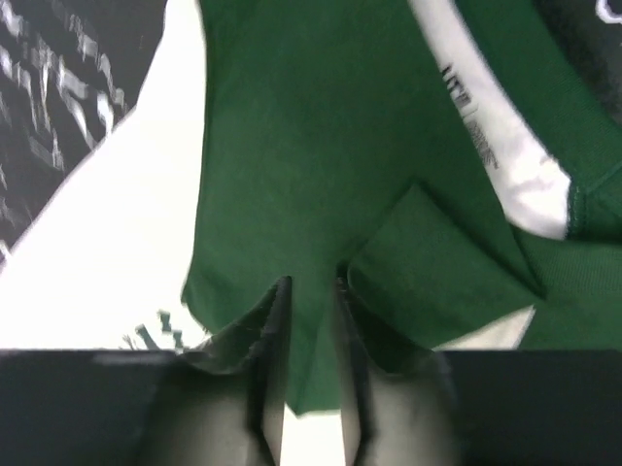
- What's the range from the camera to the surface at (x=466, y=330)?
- 18.4 cm
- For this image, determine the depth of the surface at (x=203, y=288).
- 25.3 cm
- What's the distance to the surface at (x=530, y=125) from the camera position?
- 15.6 cm
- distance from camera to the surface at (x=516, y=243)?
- 16.3 cm
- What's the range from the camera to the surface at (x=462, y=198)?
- 16.9 cm
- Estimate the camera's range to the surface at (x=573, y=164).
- 15.3 cm
